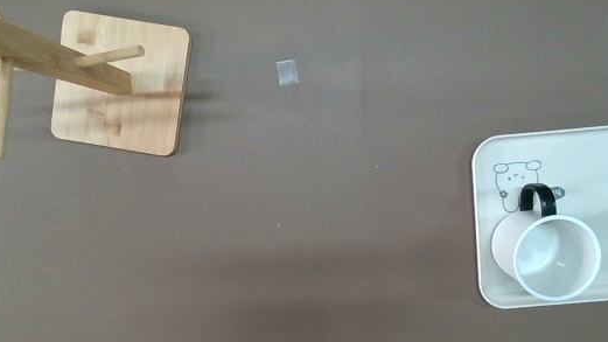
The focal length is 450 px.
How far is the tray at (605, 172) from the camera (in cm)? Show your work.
Physical size ≈ 21.8 cm
Edge pixels: (571, 130), (585, 301)
Size in the image = sqrt((585 - 571)^2 + (301 - 130)^2) = 172 px
Distance = focal length * physical size / size in the image = 450 * 21.8 / 172 = 57.0 cm
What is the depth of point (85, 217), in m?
0.592
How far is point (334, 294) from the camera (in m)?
0.588
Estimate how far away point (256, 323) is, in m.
0.596
